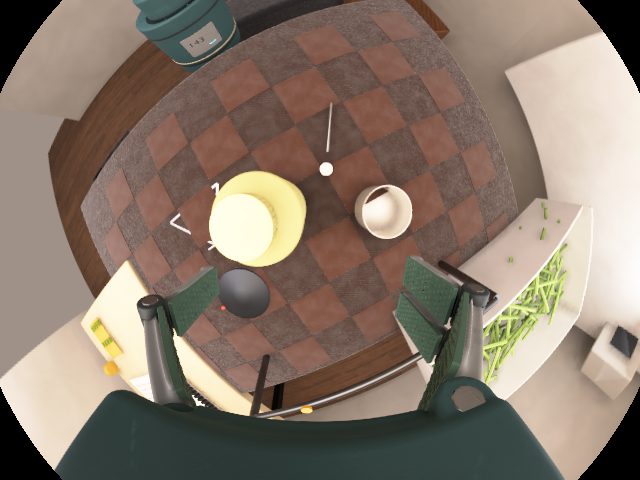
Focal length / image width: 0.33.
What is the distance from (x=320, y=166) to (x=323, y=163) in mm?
12

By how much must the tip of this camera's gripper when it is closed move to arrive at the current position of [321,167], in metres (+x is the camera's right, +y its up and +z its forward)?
(0.012, 0.237, 0.384)

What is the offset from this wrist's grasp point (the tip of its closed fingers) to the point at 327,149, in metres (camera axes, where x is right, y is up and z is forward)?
(0.029, 0.289, 0.378)

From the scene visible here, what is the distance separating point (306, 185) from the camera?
1.892 ft

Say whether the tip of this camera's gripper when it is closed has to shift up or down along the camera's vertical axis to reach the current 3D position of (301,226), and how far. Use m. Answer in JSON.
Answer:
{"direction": "up", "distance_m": 0.062}

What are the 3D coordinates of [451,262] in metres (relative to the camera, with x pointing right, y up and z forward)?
(0.467, -0.080, 0.651)

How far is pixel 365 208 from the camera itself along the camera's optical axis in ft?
1.957

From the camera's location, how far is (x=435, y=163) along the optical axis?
572mm

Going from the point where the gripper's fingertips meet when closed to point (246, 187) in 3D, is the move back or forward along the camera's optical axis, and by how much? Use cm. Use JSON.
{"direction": "forward", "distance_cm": 14.8}

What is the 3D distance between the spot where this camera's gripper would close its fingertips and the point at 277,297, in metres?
0.511

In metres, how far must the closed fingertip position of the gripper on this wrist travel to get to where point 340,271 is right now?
0.472

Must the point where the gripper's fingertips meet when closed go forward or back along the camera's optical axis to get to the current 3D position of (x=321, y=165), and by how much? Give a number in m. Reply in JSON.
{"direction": "forward", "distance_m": 0.383}

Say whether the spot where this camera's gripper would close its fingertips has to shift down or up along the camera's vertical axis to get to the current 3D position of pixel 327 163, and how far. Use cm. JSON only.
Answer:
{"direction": "up", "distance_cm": 24.8}

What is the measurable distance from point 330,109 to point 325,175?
196mm

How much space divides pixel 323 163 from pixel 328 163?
0.014 m

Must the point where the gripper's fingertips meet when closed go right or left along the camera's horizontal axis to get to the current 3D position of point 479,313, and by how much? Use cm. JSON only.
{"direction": "right", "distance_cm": 9.3}

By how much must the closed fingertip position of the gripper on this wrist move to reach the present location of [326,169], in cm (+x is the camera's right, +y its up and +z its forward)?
(2.6, 23.2, 38.6)

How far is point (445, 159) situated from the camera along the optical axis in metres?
0.573

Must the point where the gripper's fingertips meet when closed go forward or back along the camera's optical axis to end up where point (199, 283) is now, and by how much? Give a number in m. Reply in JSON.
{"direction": "back", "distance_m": 0.036}

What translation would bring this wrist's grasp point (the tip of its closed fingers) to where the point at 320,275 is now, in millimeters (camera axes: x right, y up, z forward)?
(10, -69, 468)
